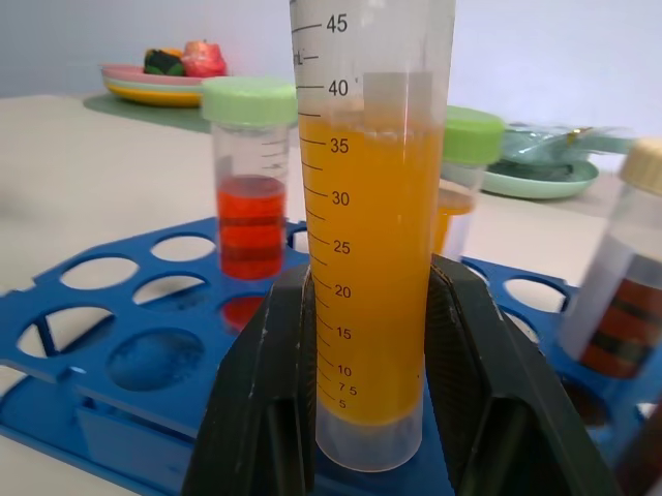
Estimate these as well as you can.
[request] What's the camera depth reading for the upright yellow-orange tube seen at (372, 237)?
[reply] 7.5 cm.
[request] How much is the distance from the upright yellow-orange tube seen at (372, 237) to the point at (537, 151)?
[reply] 45.0 cm.
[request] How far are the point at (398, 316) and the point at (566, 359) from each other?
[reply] 11.0 cm.
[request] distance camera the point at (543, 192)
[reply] 43.5 cm.
